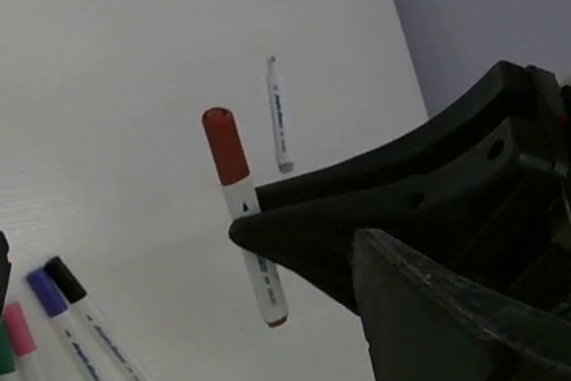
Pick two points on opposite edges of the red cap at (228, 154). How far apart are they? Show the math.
Real size ≈ 3.0 cm
Endpoints: (215, 109), (236, 182)
Apparent size = √((236 - 215)² + (182 - 109)²) = 76 px
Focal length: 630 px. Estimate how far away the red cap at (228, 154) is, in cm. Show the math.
Depth = focal length · real size / apparent size = 630 · 3.0 / 76 = 24.9 cm
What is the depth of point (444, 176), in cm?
21.1
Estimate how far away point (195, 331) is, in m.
0.46
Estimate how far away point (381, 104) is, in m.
0.71
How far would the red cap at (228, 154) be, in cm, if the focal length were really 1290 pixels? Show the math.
Depth = focal length · real size / apparent size = 1290 · 3.0 / 76 = 50.9 cm
